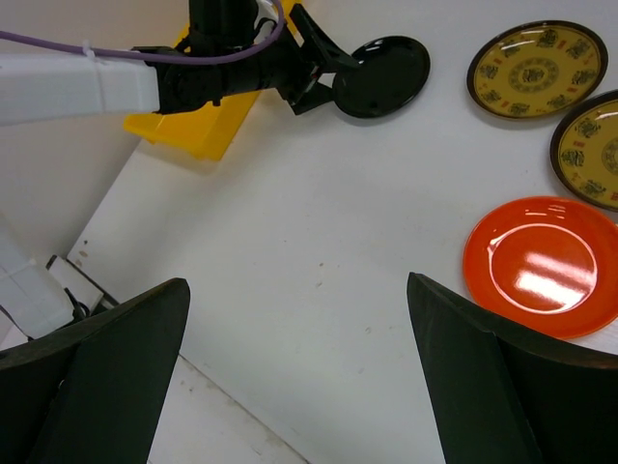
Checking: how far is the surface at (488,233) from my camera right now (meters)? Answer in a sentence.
Relative to the camera, the surface at (488,233) sits at a depth of 0.42 meters.
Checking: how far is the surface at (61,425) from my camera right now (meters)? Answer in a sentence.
Relative to the camera, the surface at (61,425) sits at a depth of 0.07 meters.
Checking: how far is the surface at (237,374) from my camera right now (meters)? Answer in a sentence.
Relative to the camera, the surface at (237,374) sits at a depth of 0.50 meters.
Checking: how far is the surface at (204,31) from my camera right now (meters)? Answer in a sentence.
Relative to the camera, the surface at (204,31) sits at a depth of 0.42 meters.
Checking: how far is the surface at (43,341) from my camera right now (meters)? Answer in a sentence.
Relative to the camera, the surface at (43,341) sits at a depth of 0.09 meters.
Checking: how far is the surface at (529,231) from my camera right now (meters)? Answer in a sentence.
Relative to the camera, the surface at (529,231) sits at a depth of 0.41 meters.
